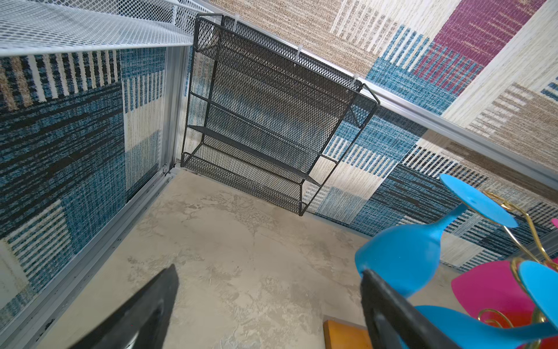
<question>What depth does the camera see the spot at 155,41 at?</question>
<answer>24.3 centimetres</answer>
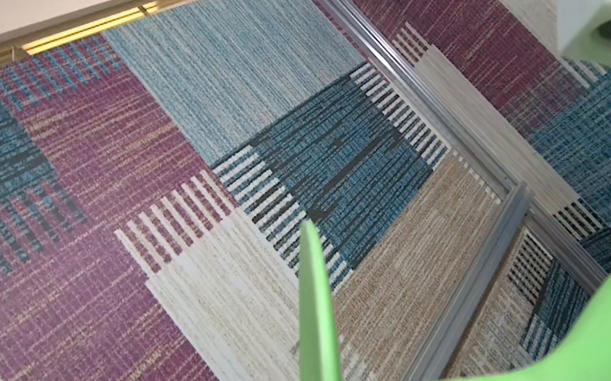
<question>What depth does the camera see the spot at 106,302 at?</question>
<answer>51.3 centimetres</answer>
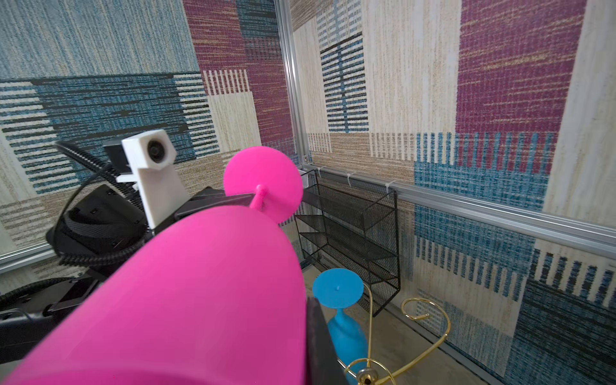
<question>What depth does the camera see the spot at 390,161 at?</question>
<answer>55.5 centimetres</answer>
